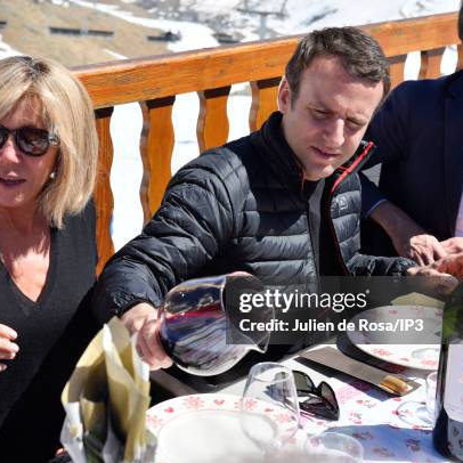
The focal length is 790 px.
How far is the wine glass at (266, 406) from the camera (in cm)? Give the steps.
Opposite edges: (270, 361), (270, 450)
Real size across the line of sight ≈ 13.0 cm
Apparent size = 450 − 361 = 89 px
Depth = focal length × real size ÷ apparent size = 790 × 13.0 ÷ 89 = 115.4 cm
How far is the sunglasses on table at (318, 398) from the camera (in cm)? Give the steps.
Opposite edges: (293, 370), (337, 420)
Real size across the line of sight ≈ 11.9 cm
Apparent size = √((337 − 293)² + (420 − 370)²) = 67 px
Depth = focal length × real size ÷ apparent size = 790 × 11.9 ÷ 67 = 140.3 cm
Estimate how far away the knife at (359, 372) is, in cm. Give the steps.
Opposite edges: (309, 348), (413, 390)
Real size across the line of sight ≈ 21.9 cm
Apparent size = √((413 − 309)² + (390 − 348)²) = 112 px
Depth = focal length × real size ÷ apparent size = 790 × 21.9 ÷ 112 = 154.5 cm
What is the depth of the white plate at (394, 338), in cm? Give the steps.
Opposite edges: (346, 335), (441, 335)
Real size across the line of sight ≈ 20.0 cm
Apparent size = 441 − 346 = 95 px
Depth = focal length × real size ÷ apparent size = 790 × 20.0 ÷ 95 = 166.3 cm
